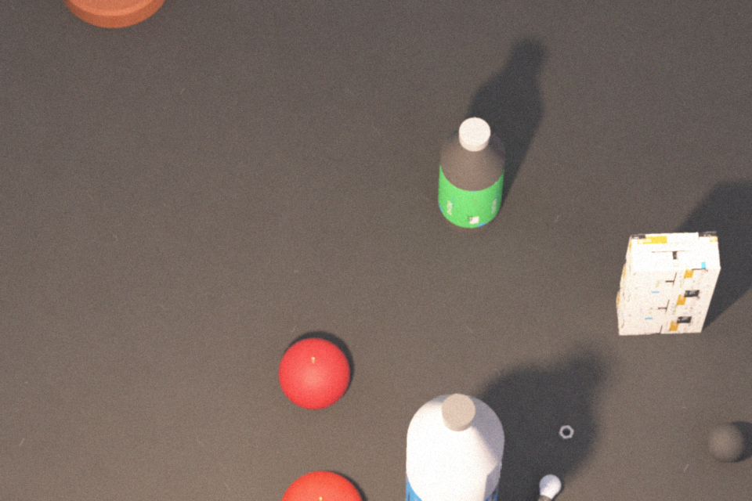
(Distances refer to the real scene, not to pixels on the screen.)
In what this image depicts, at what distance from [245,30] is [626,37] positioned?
16.06 inches

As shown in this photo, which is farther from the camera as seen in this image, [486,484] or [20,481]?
[20,481]

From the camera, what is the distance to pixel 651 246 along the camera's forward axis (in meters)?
2.511

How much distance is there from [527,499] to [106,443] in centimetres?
42.5

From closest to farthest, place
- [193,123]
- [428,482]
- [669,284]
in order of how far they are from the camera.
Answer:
1. [428,482]
2. [669,284]
3. [193,123]

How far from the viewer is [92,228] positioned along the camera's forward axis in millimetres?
2704

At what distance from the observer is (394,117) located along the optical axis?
9.035 ft

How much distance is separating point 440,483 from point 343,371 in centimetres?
26.6

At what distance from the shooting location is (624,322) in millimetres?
2623

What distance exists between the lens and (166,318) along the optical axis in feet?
8.741

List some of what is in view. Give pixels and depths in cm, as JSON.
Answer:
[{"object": "box", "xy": [667, 282], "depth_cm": 253.1}]

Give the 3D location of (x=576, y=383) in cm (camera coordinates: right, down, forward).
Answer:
(20.3, 13.4, 263.6)

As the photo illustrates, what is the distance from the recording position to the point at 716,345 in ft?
8.700

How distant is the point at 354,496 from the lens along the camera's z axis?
99.36 inches

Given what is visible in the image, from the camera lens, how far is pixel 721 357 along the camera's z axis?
2647 mm

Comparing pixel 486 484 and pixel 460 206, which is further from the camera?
pixel 460 206

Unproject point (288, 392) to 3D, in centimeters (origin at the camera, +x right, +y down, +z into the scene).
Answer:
(-8.7, 14.1, 258.7)

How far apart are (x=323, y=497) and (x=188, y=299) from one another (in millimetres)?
286
